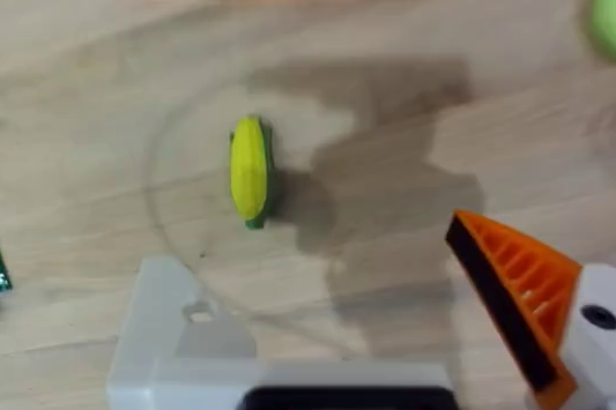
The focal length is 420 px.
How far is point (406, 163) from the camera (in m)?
0.344
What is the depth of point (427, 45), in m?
0.327
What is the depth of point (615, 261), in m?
0.328
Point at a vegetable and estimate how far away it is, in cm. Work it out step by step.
Location: (249, 170)
Edges: (253, 116), (253, 229)
Size in pixels = 229 - 116 = 113 px
Physical size ≈ 9.1 cm
Depth = focal length · physical size / size in pixels = 420 · 9.1 / 113 = 33.8 cm
